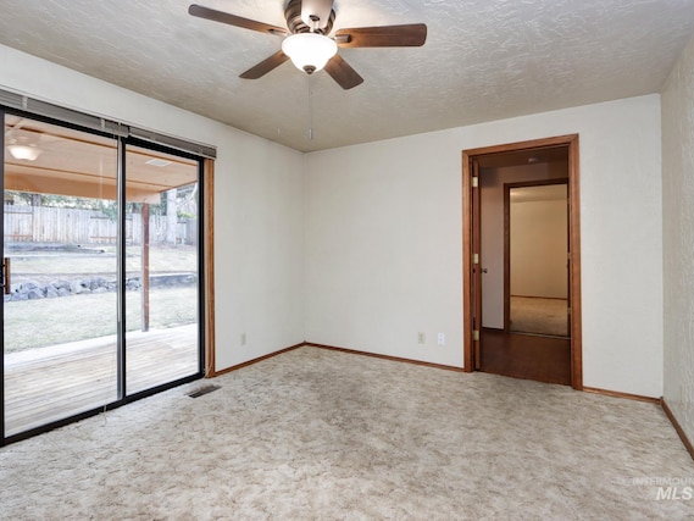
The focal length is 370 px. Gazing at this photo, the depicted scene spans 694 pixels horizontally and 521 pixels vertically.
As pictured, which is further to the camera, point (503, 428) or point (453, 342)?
point (453, 342)

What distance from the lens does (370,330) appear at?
4396 millimetres

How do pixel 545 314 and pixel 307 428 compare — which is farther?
pixel 545 314

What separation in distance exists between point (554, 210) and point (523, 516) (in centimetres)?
878

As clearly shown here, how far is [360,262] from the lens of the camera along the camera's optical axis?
4.47 metres

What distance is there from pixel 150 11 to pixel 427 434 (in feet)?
9.86

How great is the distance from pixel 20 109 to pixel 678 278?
14.7ft

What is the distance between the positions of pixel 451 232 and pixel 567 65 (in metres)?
1.72

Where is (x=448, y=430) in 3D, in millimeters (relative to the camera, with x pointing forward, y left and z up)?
(2577, -692, -1165)

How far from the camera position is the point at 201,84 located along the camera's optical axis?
2767 mm

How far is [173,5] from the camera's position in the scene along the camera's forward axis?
188 centimetres

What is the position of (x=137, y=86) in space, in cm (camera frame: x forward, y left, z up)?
(276, 161, 134)

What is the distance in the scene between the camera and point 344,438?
8.00ft

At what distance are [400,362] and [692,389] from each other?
2351 millimetres

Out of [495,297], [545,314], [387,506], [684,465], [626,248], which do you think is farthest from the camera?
[545,314]

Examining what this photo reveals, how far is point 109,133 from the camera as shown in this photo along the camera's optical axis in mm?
2787

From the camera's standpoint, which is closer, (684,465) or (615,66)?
(684,465)

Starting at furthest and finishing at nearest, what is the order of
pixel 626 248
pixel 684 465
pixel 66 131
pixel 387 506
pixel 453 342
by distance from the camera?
pixel 453 342, pixel 626 248, pixel 66 131, pixel 684 465, pixel 387 506

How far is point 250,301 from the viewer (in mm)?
4018

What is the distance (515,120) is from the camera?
3614 mm

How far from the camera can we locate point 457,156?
3.87m

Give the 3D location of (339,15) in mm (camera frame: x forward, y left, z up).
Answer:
(1982, 42, 1314)

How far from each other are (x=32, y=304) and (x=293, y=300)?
2673mm
